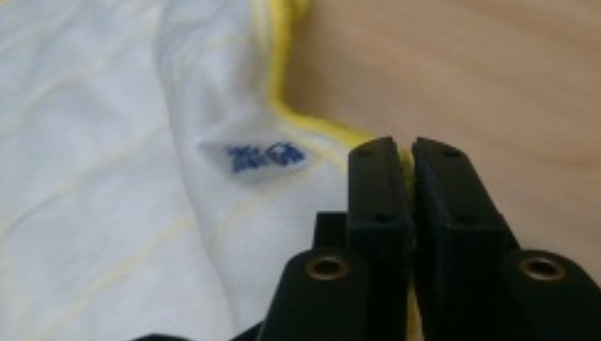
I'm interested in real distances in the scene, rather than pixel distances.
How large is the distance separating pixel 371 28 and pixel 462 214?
150mm

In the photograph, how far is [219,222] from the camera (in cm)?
16.2

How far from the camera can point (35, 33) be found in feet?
0.83

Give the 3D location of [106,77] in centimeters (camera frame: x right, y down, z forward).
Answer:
(-7.9, -3.8, 22.7)

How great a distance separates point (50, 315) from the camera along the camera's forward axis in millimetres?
172

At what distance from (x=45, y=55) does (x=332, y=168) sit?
0.15 metres

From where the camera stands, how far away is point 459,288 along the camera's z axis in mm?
75

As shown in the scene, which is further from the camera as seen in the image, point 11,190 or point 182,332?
point 11,190

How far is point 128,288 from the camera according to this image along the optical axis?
171 millimetres

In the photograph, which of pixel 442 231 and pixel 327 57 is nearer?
pixel 442 231

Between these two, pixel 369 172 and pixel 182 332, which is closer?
pixel 369 172

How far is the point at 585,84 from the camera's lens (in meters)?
0.18

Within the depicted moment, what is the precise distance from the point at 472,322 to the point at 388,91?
129 millimetres

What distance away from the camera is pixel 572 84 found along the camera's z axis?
0.18 metres

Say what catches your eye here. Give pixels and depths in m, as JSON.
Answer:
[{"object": "yellow hem", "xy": [322, 128], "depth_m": 0.176}]

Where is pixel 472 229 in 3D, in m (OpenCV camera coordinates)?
(0.024, 0.008, 0.074)

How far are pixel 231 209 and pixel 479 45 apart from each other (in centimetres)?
11.2

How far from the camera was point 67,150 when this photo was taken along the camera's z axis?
0.21 m
